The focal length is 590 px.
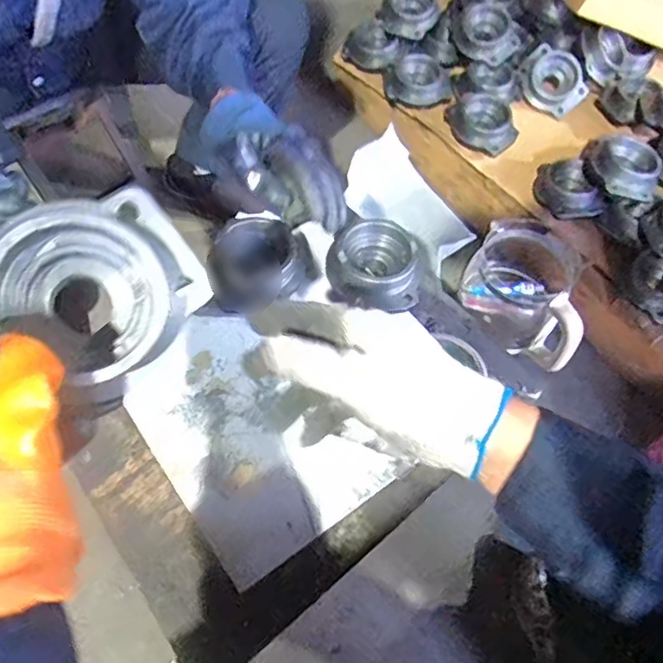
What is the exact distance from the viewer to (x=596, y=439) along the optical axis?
0.29m

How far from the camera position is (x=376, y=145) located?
3.478ft

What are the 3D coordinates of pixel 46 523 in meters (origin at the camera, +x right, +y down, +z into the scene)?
(-0.117, 0.078, 0.242)

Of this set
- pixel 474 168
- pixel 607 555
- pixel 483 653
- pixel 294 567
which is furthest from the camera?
pixel 474 168

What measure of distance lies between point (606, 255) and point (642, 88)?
1.229 feet

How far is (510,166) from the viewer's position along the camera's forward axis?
1.00 metres

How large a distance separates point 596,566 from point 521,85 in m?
0.98

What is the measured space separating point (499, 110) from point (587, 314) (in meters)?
0.38

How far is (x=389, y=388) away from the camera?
0.30m

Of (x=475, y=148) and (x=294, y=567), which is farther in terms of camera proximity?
(x=475, y=148)

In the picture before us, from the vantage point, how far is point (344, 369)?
0.30m

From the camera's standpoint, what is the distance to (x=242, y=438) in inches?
22.07

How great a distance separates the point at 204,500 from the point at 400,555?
1.132ft

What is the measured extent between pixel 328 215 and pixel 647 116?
30.78 inches

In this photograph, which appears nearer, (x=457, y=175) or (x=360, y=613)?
(x=360, y=613)

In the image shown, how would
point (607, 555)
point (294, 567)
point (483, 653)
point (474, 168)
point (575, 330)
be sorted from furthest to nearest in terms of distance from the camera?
point (474, 168)
point (575, 330)
point (483, 653)
point (294, 567)
point (607, 555)

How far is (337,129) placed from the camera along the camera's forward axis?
4.177 feet

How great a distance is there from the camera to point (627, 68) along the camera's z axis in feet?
3.65

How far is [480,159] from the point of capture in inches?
40.07

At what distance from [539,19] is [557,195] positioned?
1.665 feet

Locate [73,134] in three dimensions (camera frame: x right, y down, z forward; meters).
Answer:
(-0.475, -0.364, 1.092)

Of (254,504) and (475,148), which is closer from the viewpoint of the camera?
(254,504)

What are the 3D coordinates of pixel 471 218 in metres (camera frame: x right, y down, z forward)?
(0.252, -0.202, 1.064)
